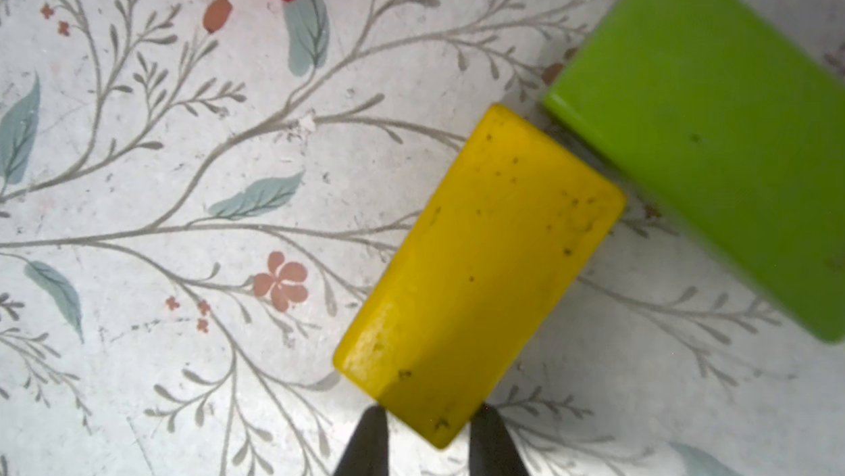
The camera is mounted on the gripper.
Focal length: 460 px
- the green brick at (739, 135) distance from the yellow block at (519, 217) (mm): 37
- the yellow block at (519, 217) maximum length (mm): 55
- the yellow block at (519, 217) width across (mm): 28
